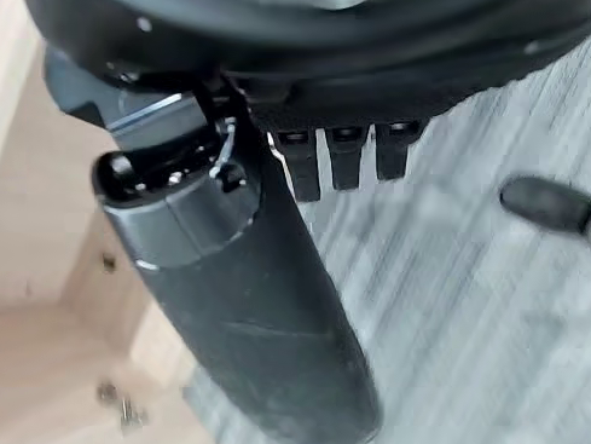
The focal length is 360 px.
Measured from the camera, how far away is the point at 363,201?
62.8 centimetres

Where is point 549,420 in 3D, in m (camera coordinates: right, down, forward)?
(0.355, 0.277, 0.509)

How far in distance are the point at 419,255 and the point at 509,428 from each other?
0.275 m

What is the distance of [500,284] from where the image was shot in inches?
21.08

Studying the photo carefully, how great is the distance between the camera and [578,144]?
50.3 centimetres

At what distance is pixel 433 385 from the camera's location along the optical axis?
1.869 feet

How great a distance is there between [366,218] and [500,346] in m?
0.274

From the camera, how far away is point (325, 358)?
0.079 meters

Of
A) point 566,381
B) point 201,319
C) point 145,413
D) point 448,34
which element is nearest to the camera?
point 448,34

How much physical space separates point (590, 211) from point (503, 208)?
0.330 ft

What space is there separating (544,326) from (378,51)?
599 millimetres

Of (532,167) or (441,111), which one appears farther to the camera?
(532,167)

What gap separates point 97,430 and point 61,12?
626mm

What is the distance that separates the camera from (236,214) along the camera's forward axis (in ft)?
0.202

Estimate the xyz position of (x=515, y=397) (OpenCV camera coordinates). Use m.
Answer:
(0.317, 0.252, 0.526)

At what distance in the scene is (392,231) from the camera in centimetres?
60.3

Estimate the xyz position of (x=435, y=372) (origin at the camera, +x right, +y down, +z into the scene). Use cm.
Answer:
(21.8, 23.3, 56.9)

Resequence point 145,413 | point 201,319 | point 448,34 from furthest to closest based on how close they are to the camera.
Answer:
1. point 145,413
2. point 201,319
3. point 448,34

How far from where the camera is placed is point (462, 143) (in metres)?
0.565

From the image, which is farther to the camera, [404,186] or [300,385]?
[404,186]

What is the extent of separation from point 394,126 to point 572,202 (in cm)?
52.3

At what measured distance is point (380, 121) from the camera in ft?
0.235
